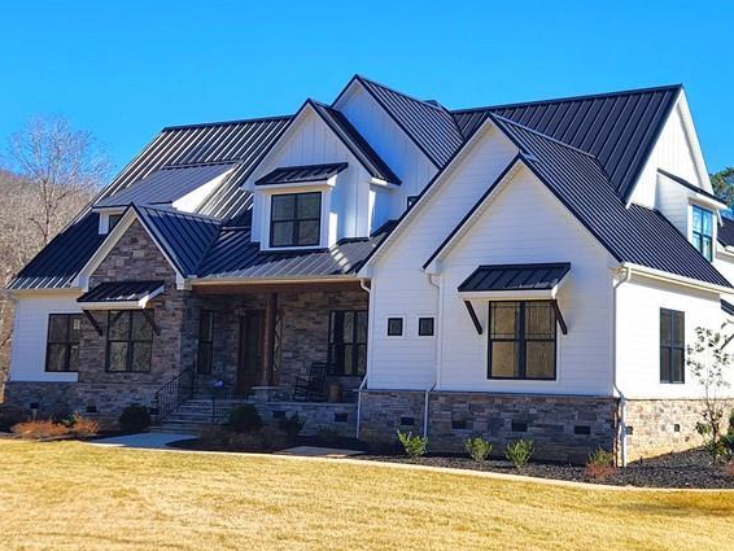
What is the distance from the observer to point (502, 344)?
21.7m

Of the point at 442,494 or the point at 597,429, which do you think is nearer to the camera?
the point at 442,494

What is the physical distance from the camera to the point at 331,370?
87.8 ft

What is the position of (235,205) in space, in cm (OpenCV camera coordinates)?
(-384, -208, 3102)

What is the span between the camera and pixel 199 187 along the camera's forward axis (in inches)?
1227

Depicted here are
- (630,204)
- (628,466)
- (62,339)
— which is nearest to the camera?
(628,466)

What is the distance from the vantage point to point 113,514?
44.0 feet

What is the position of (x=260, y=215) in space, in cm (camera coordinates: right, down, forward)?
(-286, -162, 2839)

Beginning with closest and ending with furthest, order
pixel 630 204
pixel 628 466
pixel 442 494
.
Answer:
pixel 442 494
pixel 628 466
pixel 630 204

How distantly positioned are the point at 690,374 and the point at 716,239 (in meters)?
6.28

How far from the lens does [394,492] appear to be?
617 inches

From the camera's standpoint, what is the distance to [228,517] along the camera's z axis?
13242 mm

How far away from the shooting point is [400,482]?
16666mm

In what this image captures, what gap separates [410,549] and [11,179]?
4582 centimetres

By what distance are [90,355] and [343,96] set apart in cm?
974

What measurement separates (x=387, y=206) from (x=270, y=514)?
15.1 m

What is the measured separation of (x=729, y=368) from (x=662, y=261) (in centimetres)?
530

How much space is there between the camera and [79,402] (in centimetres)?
2849

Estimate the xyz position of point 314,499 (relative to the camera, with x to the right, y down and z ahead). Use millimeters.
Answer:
(-701, 3078, 14709)

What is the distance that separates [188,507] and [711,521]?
22.8 ft

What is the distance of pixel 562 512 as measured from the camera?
1435 centimetres

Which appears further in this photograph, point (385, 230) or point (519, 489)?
point (385, 230)

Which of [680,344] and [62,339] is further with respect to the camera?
[62,339]
